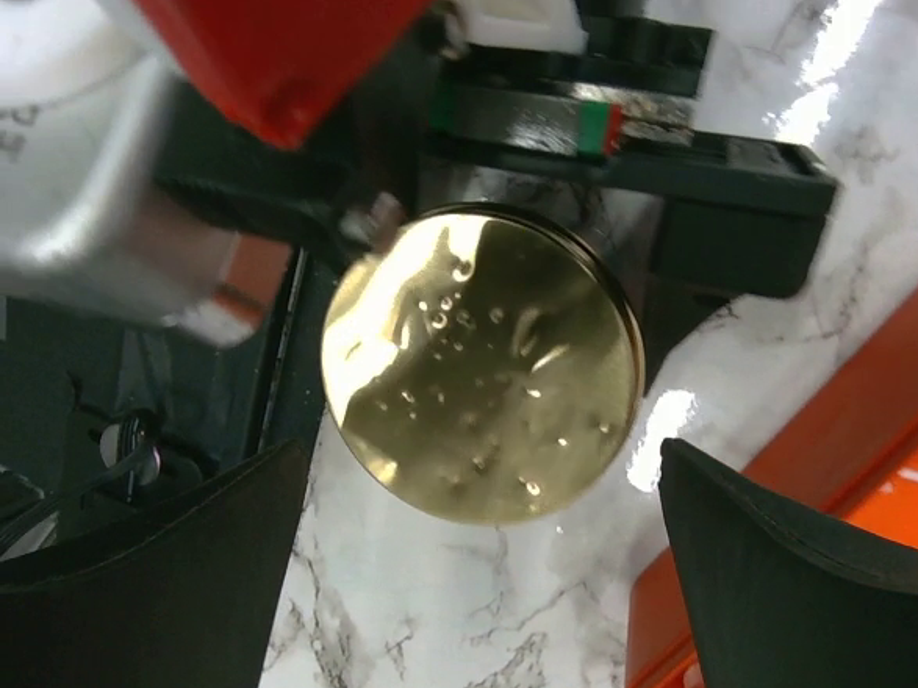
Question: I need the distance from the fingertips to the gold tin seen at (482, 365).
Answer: 2.2 cm

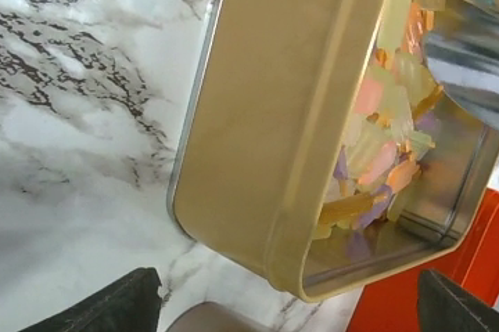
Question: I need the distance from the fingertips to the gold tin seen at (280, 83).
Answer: 5.7 cm

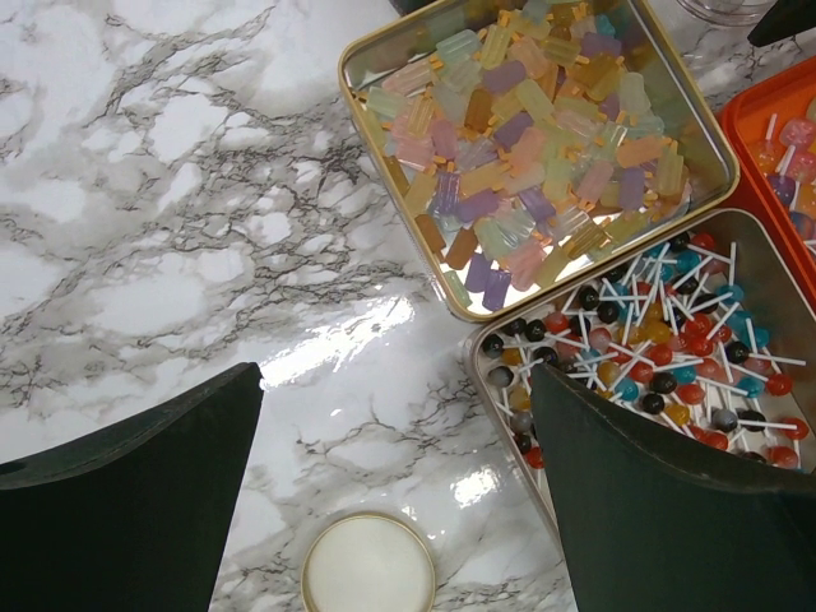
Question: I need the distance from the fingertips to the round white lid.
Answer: 22.7 cm

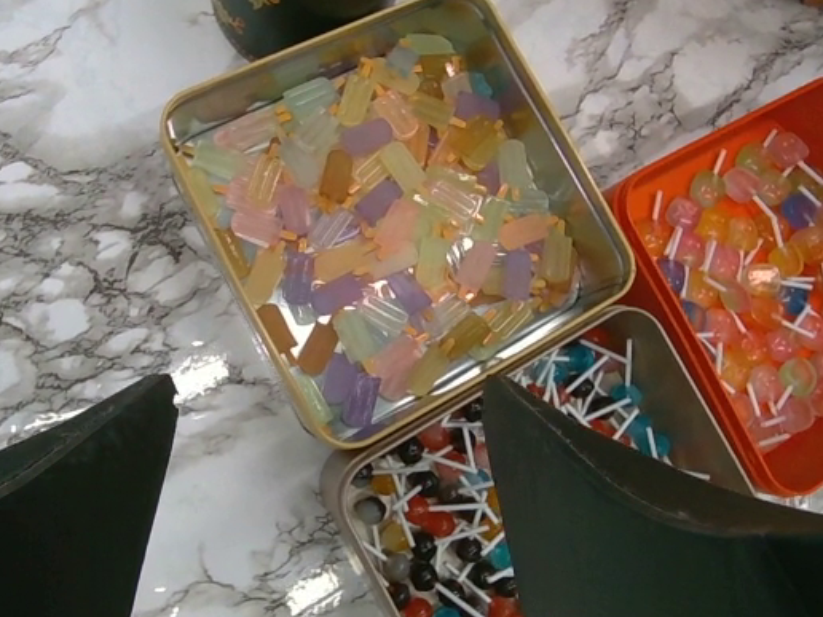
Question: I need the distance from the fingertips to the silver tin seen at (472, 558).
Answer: 21.4 cm

